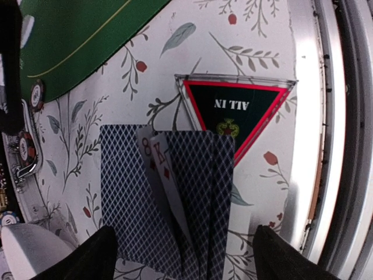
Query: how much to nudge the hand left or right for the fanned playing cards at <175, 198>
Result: left by 4 mm
